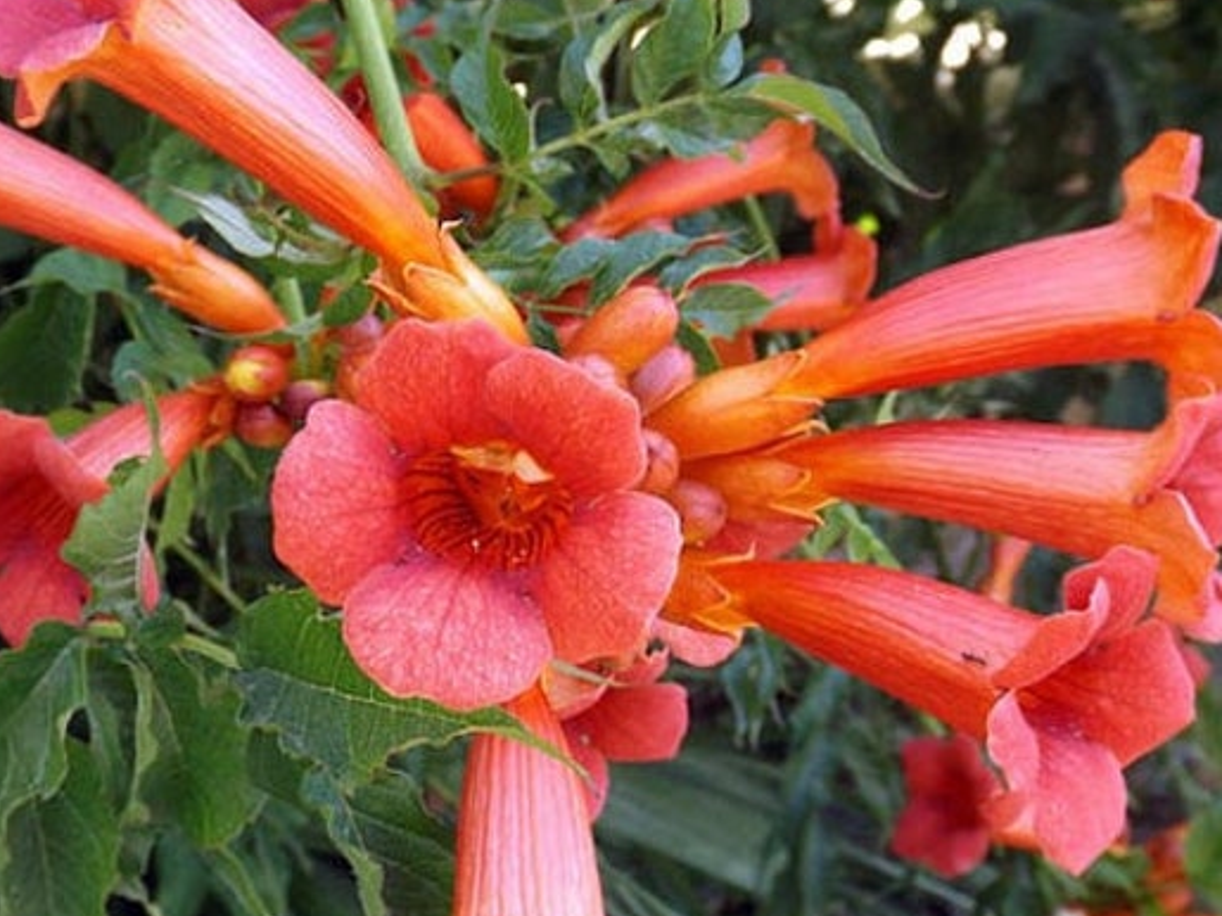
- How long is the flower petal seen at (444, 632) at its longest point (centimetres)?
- approximately 2.5 centimetres
